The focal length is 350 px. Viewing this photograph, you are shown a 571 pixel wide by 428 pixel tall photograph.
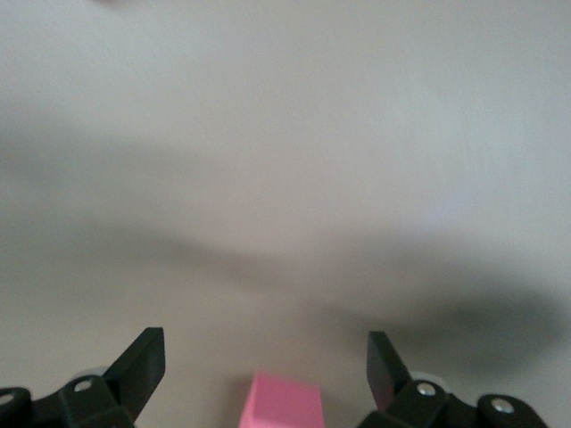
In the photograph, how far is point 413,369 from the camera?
0.310 meters

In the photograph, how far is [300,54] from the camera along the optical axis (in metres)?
0.250

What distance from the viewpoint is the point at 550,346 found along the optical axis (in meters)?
0.305

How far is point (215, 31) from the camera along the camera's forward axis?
246 millimetres

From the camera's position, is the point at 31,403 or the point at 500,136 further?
the point at 500,136

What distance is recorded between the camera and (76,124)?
0.260m

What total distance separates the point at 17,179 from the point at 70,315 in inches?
4.72

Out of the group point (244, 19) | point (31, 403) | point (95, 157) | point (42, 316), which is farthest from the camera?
point (42, 316)

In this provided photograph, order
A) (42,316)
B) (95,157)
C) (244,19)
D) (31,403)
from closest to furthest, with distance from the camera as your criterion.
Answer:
(31,403) < (244,19) < (95,157) < (42,316)

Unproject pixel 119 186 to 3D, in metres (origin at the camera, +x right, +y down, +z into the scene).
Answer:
(-0.133, -0.024, 0.271)

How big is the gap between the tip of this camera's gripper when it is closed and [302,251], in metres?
0.126

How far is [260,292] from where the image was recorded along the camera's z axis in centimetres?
29.1

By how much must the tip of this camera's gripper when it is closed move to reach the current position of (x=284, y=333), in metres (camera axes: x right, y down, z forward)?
(0.007, 0.039, 0.136)

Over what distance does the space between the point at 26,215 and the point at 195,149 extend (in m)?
0.149

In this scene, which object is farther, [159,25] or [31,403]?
[159,25]

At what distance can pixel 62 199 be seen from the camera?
10.74 inches

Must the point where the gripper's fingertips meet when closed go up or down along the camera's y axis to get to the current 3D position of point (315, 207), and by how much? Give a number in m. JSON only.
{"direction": "up", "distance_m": 0.071}

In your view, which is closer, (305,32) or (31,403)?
(31,403)

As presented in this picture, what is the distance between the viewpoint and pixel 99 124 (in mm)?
260

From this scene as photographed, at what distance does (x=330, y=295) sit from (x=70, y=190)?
0.227 m

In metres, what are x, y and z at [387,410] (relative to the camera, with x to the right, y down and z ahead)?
(0.027, 0.052, 0.092)

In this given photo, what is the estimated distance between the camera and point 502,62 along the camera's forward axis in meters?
0.252

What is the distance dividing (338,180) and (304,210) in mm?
36

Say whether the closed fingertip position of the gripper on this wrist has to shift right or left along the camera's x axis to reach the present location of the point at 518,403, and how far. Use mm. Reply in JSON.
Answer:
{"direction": "right", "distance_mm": 76}

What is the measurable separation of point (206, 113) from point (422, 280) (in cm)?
22.0

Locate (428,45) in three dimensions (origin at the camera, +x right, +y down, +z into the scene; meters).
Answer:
(0.102, -0.126, 0.249)

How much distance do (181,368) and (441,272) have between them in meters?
0.242
